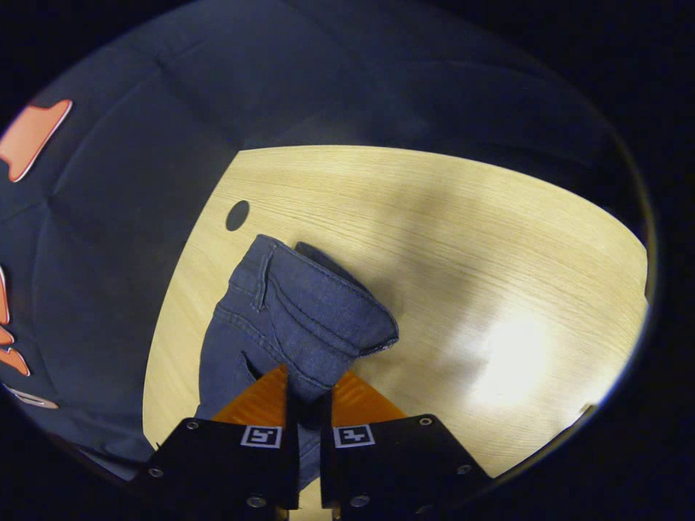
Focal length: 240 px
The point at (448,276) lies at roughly 6.8 in from the camera.
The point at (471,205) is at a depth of 7.2 in.
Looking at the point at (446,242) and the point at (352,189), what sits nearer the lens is the point at (446,242).
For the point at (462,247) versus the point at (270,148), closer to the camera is the point at (462,247).
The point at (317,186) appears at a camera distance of 10.6 in.
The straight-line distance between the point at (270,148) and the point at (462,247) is 14.5 in.
